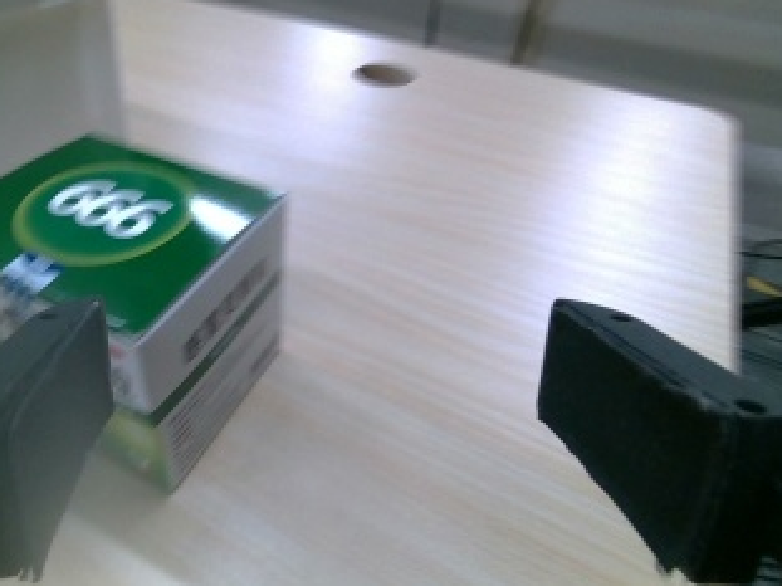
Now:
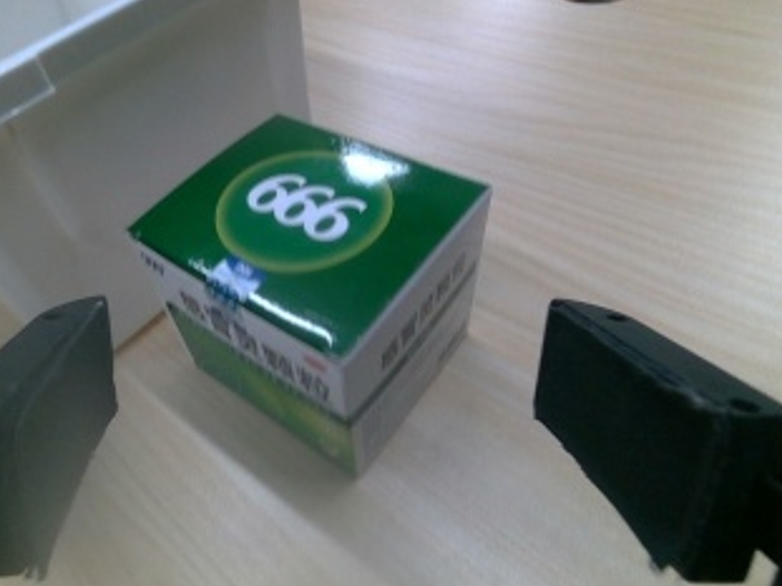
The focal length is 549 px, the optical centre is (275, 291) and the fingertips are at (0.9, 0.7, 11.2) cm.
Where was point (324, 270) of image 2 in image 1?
[122, 262]
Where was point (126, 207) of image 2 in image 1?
out of view
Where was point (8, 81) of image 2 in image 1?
out of view
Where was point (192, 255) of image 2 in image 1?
out of view
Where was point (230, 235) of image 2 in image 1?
[28, 235]
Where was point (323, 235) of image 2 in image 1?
[124, 233]
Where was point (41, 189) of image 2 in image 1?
out of view
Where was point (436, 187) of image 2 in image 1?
[236, 194]
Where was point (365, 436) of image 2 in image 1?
[176, 442]
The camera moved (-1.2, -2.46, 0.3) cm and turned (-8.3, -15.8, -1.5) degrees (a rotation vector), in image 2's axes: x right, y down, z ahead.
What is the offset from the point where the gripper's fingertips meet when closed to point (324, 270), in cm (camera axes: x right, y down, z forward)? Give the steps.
Match in image 1: (122, 262)
Lens distortion: small
Without the rotation = (122, 262) rotated by (8.3, 15.8, 1.5) degrees = (278, 181)
Parallax in y = 181 - 270 = -89 px
Pixels from centre = 181 - 291 = -110 px
Depth = (focal length * move down - pixels from centre * move ahead) / parallax = (549 * (-2.46) - (-110) * 0.3) / (-89) = (-1350.54 - (-33)) / (-89) = -1317.54 / (-89) = 14.8 cm
Right of the camera = (x - centre x) * depth / focal length = (324 - 275) * 14.8 / 549 = 1.3 cm
Down from the camera = (y - centre y) * depth / focal length = (270 - 291) * 14.8 / 549 = -0.6 cm
From the fingertips = (right, down, depth) - fingertips = (1.3, -0.6, 14.8) - (0.9, 0.7, 11.2) = (0.4, -1.3, 3.6) cm
Between the fingers? no
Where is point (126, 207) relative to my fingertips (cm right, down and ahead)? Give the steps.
Match in image 1: out of view, so can't triangulate
Depth ≈ 19.9 cm
Right of the camera = (x - centre x) * depth / focal length = (126 - 275) * 19.9 / 549 = -5.4 cm
Down from the camera = (y - centre y) * depth / focal length = (207 - 291) * 19.9 / 549 = -3.0 cm
From the fingertips = (right, down, depth) - fingertips = (-5.4, -3.0, 19.9) - (0.9, 0.7, 11.2) = (-6.3, -3.7, 8.7) cm
Between the fingers? no
